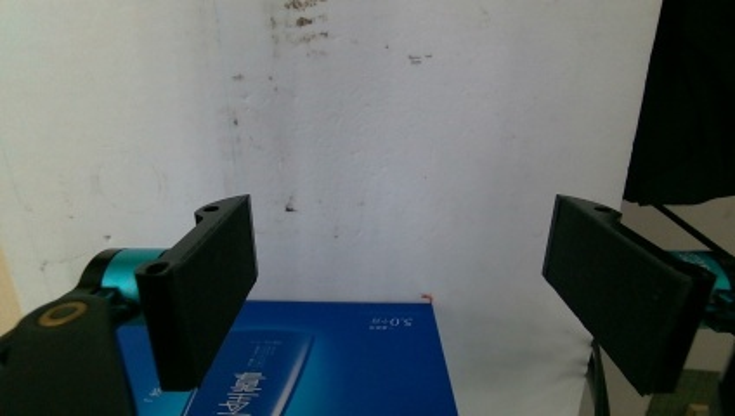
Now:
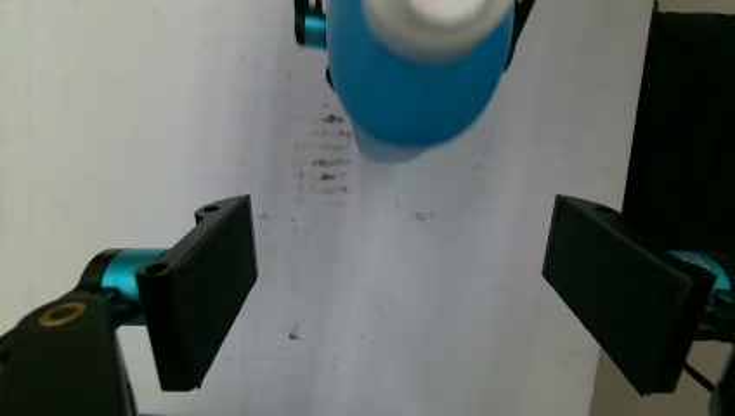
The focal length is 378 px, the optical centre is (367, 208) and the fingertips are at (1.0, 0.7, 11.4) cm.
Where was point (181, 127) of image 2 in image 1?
out of view
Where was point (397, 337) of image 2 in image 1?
[400, 200]
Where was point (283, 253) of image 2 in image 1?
[266, 119]
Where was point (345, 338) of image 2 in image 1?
[345, 206]
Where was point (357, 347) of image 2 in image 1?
[359, 214]
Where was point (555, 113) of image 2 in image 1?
out of view
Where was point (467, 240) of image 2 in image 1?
[470, 83]
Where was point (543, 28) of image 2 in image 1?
out of view
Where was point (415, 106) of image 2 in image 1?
out of view
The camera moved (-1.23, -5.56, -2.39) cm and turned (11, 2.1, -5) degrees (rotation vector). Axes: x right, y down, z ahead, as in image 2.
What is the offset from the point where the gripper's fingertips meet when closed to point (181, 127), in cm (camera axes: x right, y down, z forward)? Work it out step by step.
Match in image 1: out of view, so can't triangulate
Estimated depth ≈ 29.6 cm
Right of the camera = (x − centre x) × depth ÷ focal length = (181 − 367) × 29.6 ÷ 378 = -14.6 cm
Down from the camera = (y − centre y) × depth ÷ focal length = (127 − 208) × 29.6 ÷ 378 = -6.3 cm
Offset = (right, down, depth) − fingertips = (-14.6, -6.3, 29.6) − (1.0, 0.7, 11.4) = (-15.6, -7.0, 18.2) cm
Would closing now pinch that exact spot? no
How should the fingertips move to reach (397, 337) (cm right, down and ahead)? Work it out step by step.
Match in image 1: (400, 200)
Lens distortion: small
Corrected for the turn = (400, 200) rotated by (-11, -2.1, 5) degrees = (384, 275)
Parallax in y = 275 − 337 = -62 px
Pixels from centre = 275 − 208 = 67 px
Depth = (focal length × move down − pixels from centre × move ahead) ÷ parallax = (378 × (-5.56) − 67 × (-2.39)) ÷ (-62) = (-2101.68 − (-160.13)) ÷ (-62) = -1941.55 ÷ (-62) = 31.3 cm
Right of the camera = (x − centre x) × depth ÷ focal length = (397 − 367) × 31.3 ÷ 378 = 2.5 cm
Down from the camera = (y − centre y) × depth ÷ focal length = (337 − 208) × 31.3 ÷ 378 = 10.7 cm
Offset = (right, down, depth) − fingertips = (2.5, 10.7, 31.3) − (1.0, 0.7, 11.4) = (1.5, 10.0, 19.9) cm
Would closing now pinch that exact spot? no
